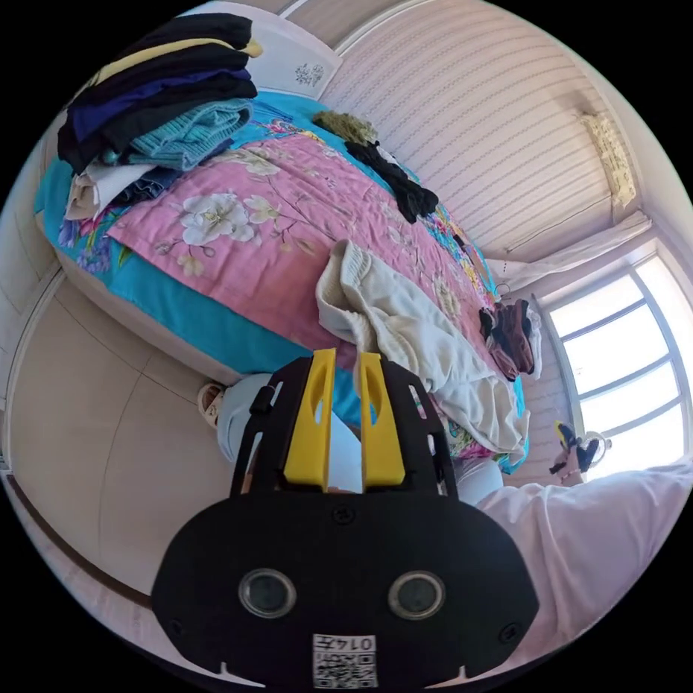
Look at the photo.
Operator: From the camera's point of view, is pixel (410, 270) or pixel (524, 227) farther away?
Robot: pixel (524, 227)
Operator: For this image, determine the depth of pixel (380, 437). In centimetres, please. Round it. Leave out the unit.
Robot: 7
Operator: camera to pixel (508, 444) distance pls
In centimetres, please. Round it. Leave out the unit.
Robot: 51
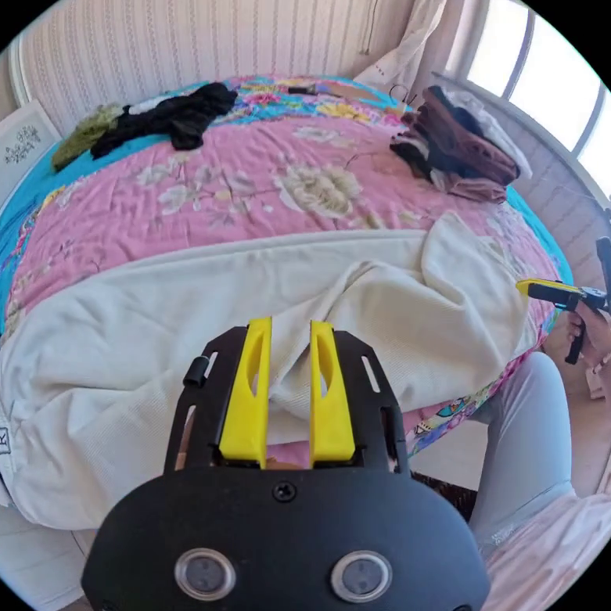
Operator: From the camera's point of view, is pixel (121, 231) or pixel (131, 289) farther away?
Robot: pixel (121, 231)
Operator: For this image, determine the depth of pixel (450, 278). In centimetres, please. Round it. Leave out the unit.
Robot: 29
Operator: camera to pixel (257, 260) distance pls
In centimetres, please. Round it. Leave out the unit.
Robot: 27
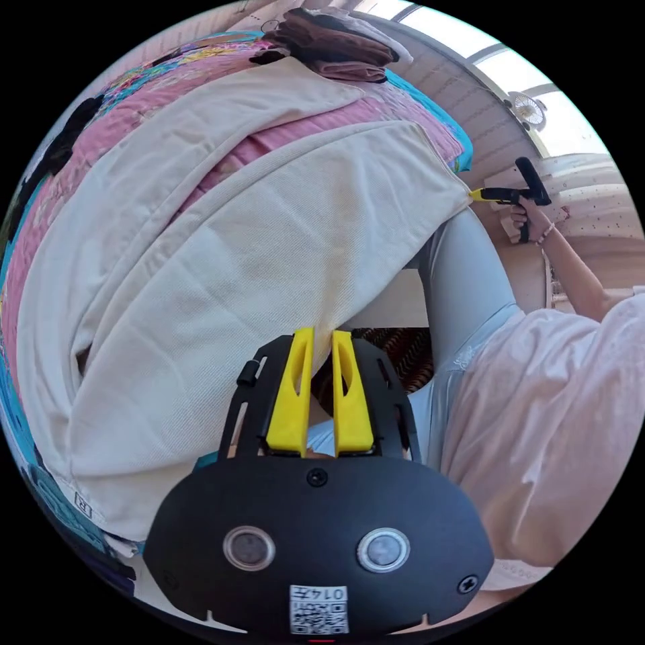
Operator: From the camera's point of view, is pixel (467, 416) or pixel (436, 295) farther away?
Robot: pixel (436, 295)
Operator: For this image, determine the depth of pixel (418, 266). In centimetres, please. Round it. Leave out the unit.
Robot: 41
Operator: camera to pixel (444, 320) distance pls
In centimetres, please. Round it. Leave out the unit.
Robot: 29
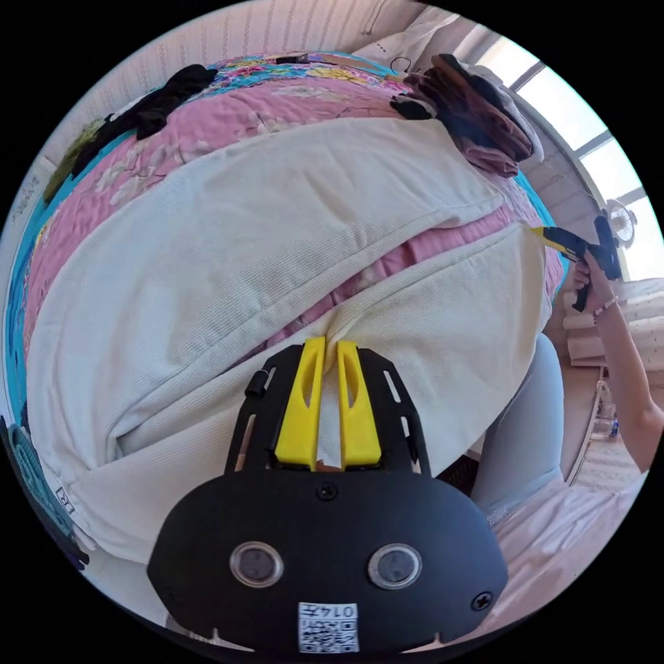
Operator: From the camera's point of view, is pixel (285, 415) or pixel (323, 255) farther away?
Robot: pixel (323, 255)
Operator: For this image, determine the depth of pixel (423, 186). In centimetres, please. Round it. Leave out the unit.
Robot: 19
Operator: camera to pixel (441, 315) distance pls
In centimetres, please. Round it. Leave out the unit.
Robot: 17
